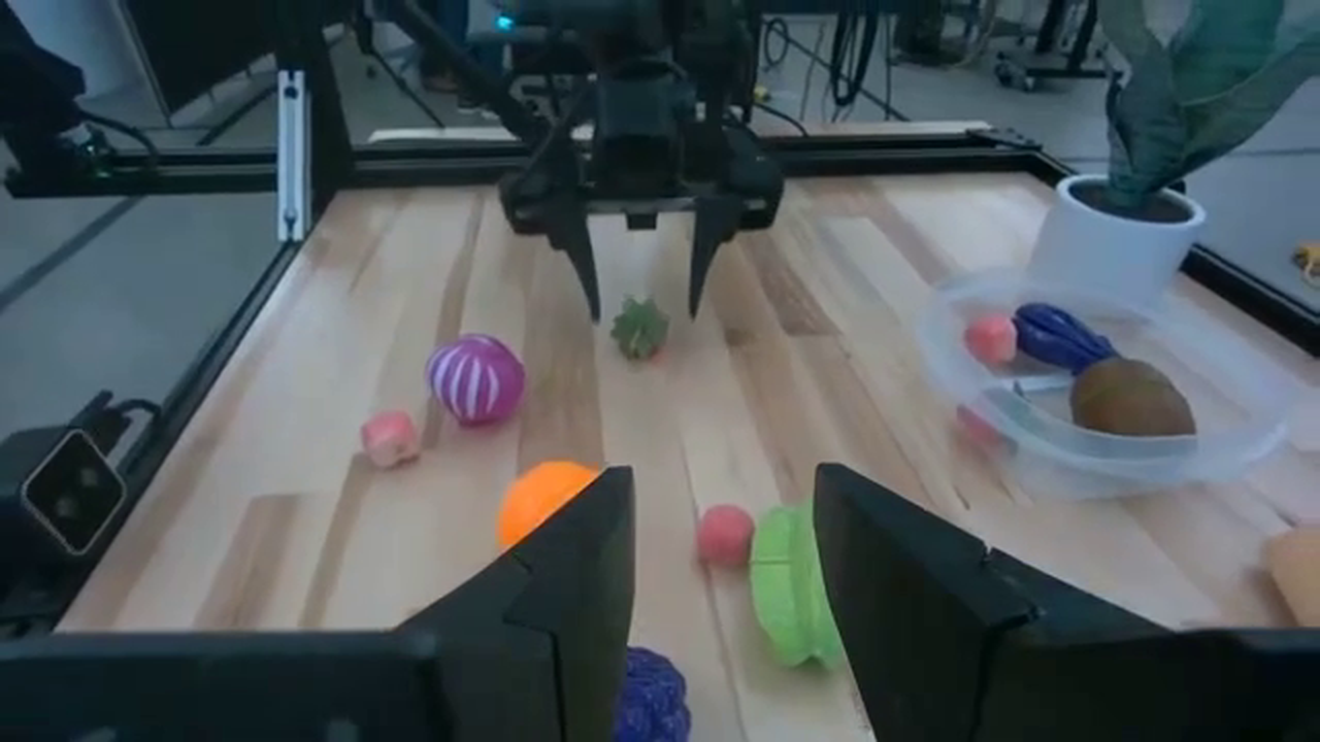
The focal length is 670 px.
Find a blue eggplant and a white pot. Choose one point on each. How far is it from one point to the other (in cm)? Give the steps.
Blue eggplant: at (1057, 339), depth: about 41.2 cm
White pot: at (1110, 256), depth: about 46.5 cm
Gap in the image plane: about 9.2 cm
Depth gap = 46.5 - 41.2 = 5.3 cm
Distance = sqrt(gap in the image plane^2 + depth gap^2) = sqrt(9.2^2 + 5.3^2) = 10.6 cm
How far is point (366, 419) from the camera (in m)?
0.379
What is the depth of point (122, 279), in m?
0.498
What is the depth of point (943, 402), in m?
0.404
